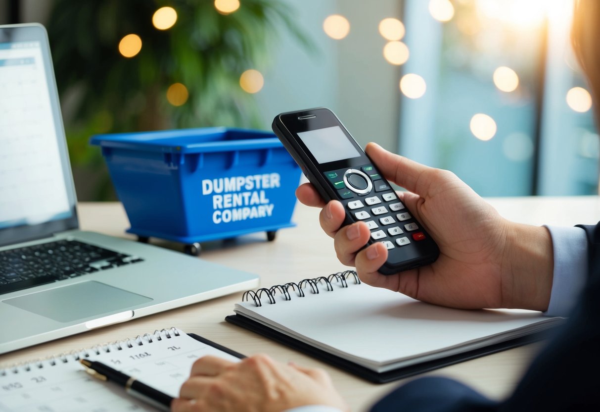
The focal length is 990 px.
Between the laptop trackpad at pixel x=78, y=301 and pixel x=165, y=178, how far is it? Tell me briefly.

Close to 19 cm.

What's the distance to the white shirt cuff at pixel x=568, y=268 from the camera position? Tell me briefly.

Somewhere near 69 cm.

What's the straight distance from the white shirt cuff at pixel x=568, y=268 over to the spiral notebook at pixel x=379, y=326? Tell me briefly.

About 15 cm, straight-line.

